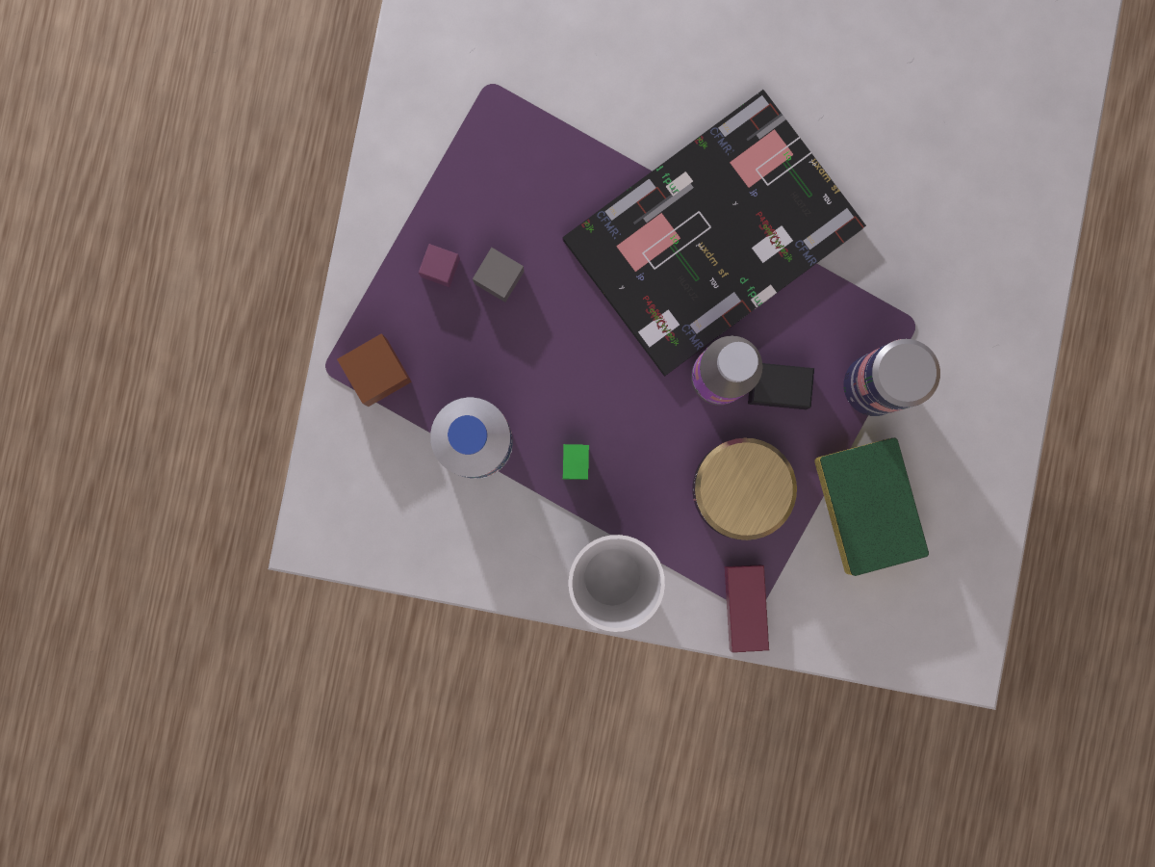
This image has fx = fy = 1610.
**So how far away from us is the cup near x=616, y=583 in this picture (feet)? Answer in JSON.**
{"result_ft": 4.5}

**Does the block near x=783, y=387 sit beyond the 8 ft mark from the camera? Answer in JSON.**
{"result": false}

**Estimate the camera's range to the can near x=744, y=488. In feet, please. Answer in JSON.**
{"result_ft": 4.4}

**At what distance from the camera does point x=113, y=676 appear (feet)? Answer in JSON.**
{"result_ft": 6.6}

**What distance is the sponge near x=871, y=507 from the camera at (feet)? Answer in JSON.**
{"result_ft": 4.4}

